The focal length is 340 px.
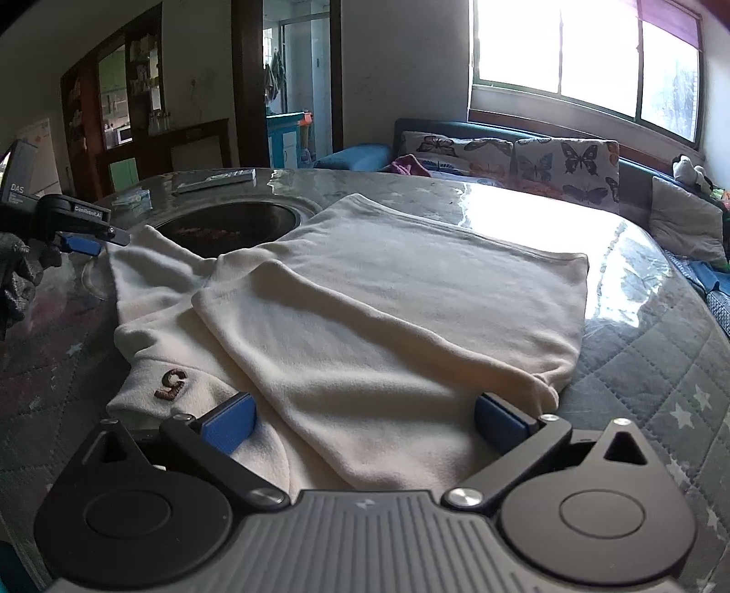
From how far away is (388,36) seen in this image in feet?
4.957

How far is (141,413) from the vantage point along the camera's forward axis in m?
0.137

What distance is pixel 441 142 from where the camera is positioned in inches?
62.96

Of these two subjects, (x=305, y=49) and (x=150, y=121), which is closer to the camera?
(x=150, y=121)

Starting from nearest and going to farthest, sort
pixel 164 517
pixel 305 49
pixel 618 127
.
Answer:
pixel 164 517 < pixel 618 127 < pixel 305 49

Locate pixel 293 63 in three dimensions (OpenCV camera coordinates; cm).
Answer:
(-89.9, -318.8, 333.0)

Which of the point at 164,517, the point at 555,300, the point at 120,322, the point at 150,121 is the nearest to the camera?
the point at 164,517

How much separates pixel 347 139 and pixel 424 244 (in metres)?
1.975

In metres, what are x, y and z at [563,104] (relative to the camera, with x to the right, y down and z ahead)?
(1.457, -1.559, 1.811)

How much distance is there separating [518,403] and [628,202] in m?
2.027

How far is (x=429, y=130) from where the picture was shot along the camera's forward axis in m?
1.700

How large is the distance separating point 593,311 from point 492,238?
0.440 feet

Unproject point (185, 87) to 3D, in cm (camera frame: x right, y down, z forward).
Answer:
(-144.7, -185.7, 199.1)

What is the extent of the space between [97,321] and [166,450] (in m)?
0.242

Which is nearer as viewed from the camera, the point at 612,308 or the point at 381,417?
the point at 381,417

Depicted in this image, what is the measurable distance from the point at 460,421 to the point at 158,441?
0.122m

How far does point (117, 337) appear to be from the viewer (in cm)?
18.4

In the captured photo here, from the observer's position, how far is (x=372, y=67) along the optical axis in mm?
1658

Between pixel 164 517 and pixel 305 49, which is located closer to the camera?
pixel 164 517

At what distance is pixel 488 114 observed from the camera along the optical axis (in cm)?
180.6

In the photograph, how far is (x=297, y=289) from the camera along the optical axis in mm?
228

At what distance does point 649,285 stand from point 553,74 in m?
2.633

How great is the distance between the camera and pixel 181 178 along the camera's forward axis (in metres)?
0.703
